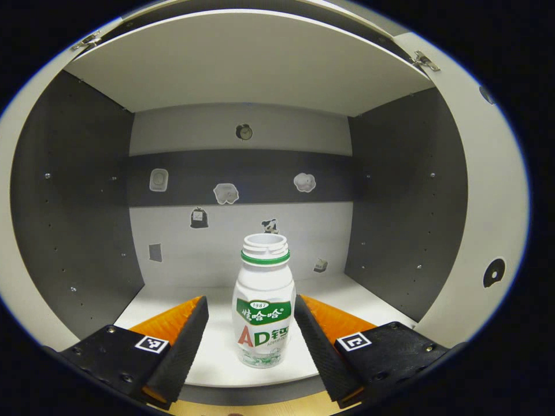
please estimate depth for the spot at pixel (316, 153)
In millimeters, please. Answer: 382
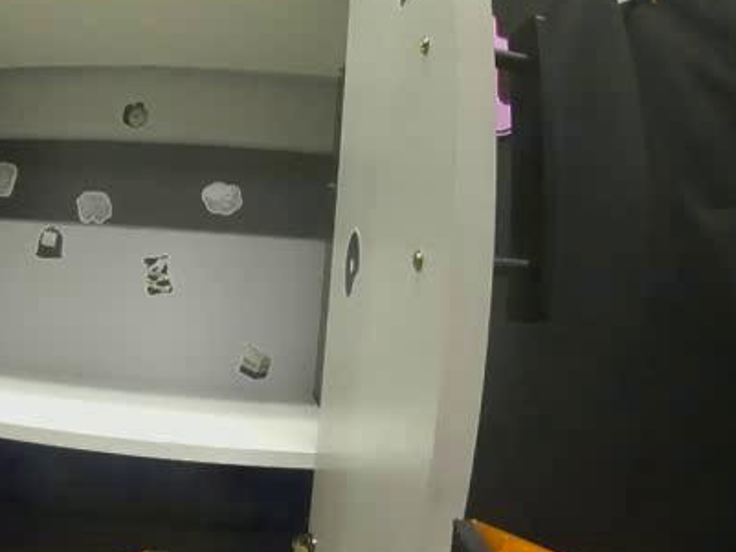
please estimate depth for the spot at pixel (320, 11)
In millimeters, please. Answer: 532
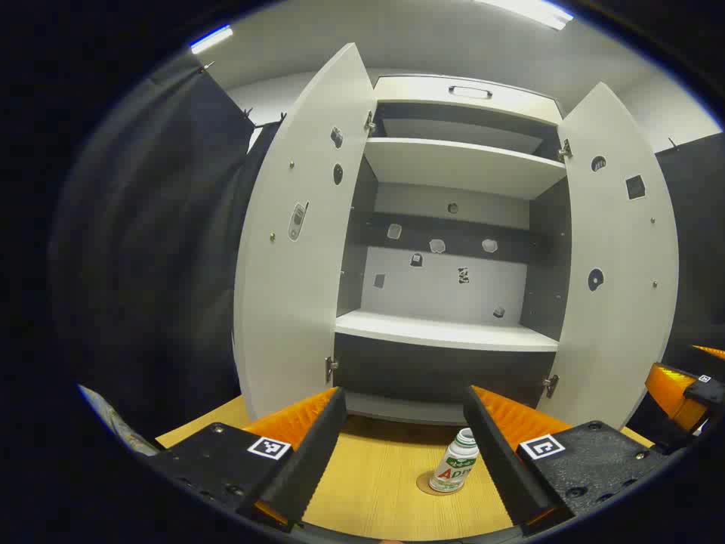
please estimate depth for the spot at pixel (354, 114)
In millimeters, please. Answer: 373
